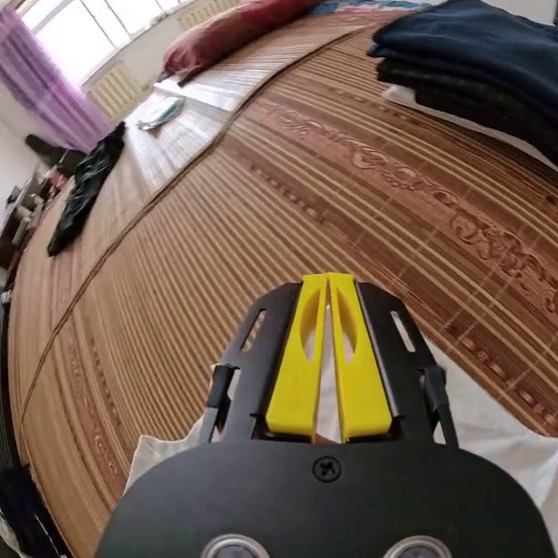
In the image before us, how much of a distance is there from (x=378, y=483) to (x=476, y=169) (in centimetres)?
34.5

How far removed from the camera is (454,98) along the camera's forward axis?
0.221 m

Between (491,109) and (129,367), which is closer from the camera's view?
(491,109)

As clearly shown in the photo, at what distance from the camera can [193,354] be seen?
35.5cm

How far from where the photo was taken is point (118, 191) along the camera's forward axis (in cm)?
68.9

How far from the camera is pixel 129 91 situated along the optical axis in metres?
2.668

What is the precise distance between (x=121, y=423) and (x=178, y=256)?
1.050 feet

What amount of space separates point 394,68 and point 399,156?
0.133m

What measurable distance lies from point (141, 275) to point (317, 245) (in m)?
0.344

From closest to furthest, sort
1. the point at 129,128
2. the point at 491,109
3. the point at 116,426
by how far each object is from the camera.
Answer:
1. the point at 491,109
2. the point at 116,426
3. the point at 129,128

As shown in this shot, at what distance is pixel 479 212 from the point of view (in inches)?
8.86

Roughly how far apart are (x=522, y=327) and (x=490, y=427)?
0.108m

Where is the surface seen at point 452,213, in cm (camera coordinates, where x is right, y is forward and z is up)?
(19.6, 24.2, 7.6)

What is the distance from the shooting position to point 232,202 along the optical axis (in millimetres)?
428

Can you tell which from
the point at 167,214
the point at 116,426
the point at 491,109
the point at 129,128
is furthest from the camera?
the point at 129,128

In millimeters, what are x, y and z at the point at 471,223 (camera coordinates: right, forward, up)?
(213, 228, 63)

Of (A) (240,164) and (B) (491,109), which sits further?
(A) (240,164)

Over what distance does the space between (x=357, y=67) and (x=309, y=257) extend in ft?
1.337

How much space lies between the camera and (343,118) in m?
0.355

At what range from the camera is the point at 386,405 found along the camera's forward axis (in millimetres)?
64

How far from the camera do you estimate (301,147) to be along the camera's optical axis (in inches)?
14.78

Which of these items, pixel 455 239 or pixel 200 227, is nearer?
pixel 455 239

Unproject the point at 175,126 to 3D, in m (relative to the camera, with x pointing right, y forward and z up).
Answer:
(-0.328, 0.670, 0.452)
